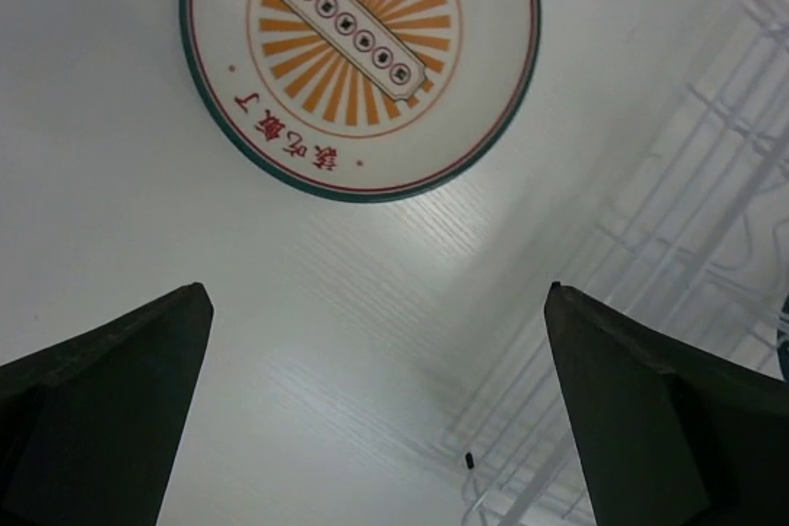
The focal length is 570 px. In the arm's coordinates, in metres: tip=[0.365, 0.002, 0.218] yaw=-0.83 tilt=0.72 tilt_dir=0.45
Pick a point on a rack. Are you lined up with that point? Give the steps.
Rack: pixel (744, 190)
Where the gripper would land, going straight down: (307, 195)
Gap right in the picture ≈ 0.310 m
Gap up in the picture ≈ -0.007 m
Picture right, in the arm's axes = (cos(yaw), sin(yaw)) = (cos(-0.83), sin(-0.83)) = (0.675, -0.738)
Picture up, in the arm's axes = (-sin(yaw), cos(yaw)) = (0.738, 0.675)
Move = gap right × picture right + gap up × picture up = 0.310 × (0.675, -0.738) + (-0.007) × (0.738, 0.675) = (0.204, -0.234) m
New position = tip + move = (0.365, 0.002) + (0.204, -0.234) = (0.569, -0.232) m
Length of the move = √(0.204² + (-0.234)²) = 0.310 m
Lined up (within 0.02 m)? 0.310 ≥ 0.02, so no
